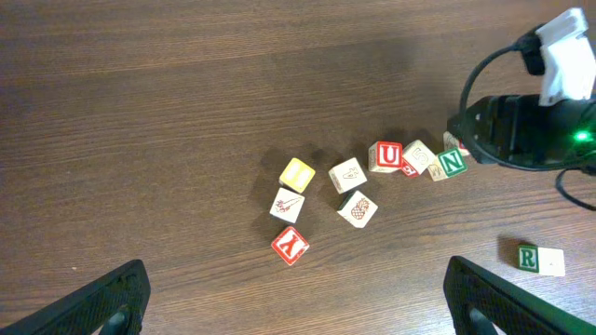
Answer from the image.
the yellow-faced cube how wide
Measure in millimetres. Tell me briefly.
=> Roughly 30 mm.
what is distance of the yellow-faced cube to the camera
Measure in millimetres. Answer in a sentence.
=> Its depth is about 337 mm.
